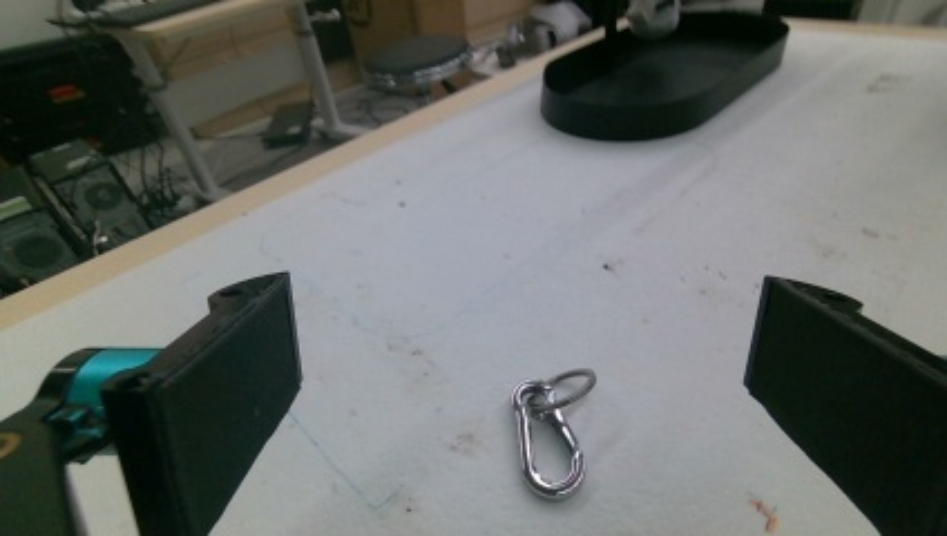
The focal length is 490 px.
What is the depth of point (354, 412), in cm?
21.9
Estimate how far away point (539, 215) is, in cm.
32.0
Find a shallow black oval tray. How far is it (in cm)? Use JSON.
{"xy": [633, 88], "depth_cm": 47.0}
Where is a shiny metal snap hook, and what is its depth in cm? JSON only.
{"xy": [541, 409], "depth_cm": 20.2}
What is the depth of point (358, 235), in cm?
33.0
